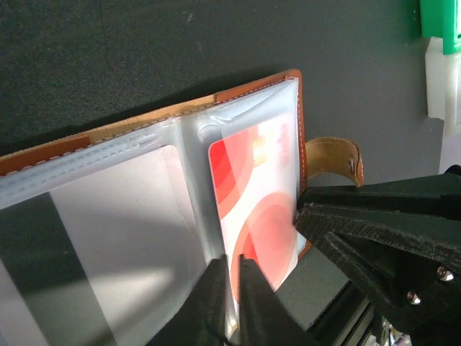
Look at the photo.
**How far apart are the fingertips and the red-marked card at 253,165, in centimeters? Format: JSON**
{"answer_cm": 4.1}

